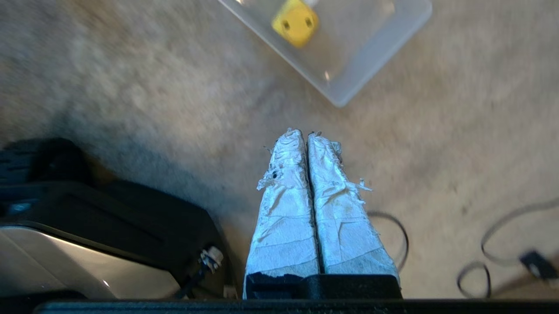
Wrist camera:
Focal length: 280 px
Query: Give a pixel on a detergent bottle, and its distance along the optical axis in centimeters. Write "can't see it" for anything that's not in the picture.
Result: can't see it
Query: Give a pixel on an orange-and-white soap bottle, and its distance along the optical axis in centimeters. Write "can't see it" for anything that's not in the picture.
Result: can't see it
